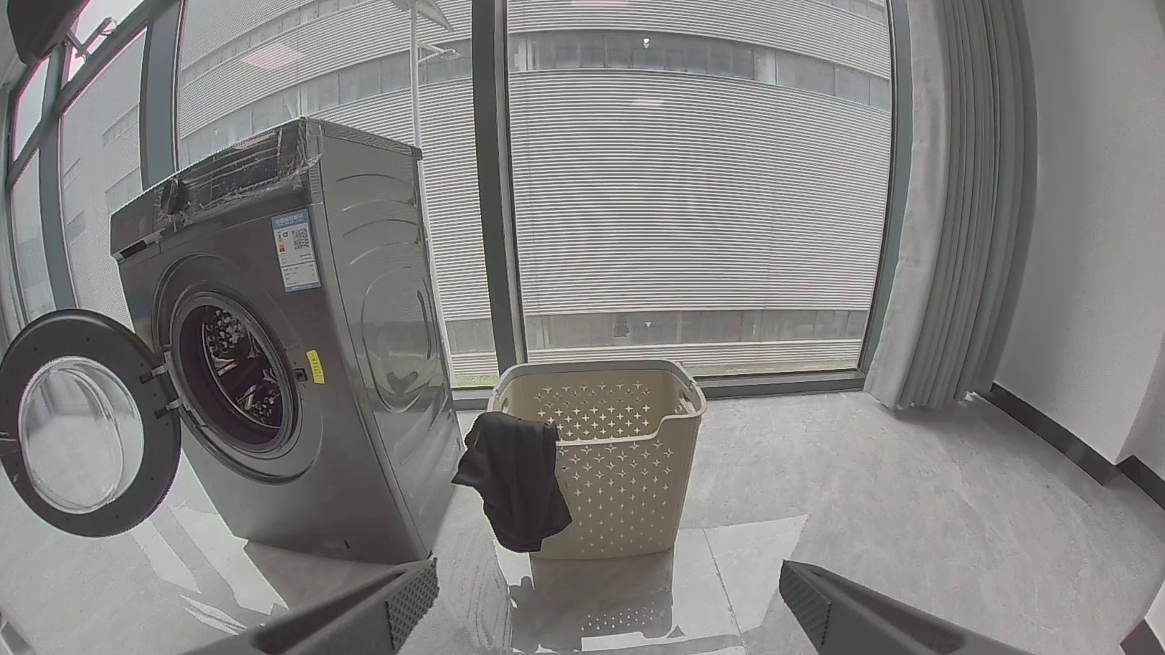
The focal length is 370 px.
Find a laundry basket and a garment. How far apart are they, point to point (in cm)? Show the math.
Laundry basket: at (629, 418), depth ≈ 86.3 cm
Garment: at (509, 453), depth ≈ 56.7 cm
Difference in the image plane ≈ 21.2 cm
Depth difference = 86.3 - 56.7 = 29.6 cm
Straight-line distance = √(difference in the image plane² + depth difference²) = √(21.2² + 29.6²) = 36.4 cm
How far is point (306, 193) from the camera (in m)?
0.39
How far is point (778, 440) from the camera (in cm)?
112.7
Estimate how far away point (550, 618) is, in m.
0.62
